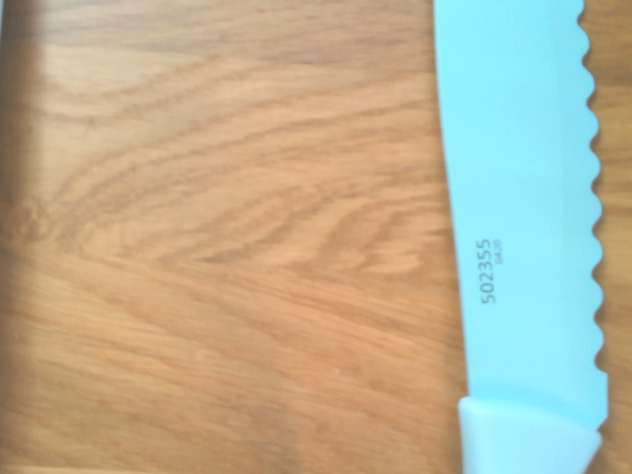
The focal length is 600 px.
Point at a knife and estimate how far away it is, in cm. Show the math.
Position in the image: (523, 227)
Edges: (456, 240), (593, 231)
Span in the image = sqrt((593 - 456)^2 + (240 - 231)^2) = 137 px
Actual span: about 3.1 cm
Depth = focal length * actual span / span in the image = 600 * 3.1 / 137 = 13.6 cm
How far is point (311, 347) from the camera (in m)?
0.140
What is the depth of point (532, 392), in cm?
13.3
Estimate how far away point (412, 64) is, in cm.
14.3
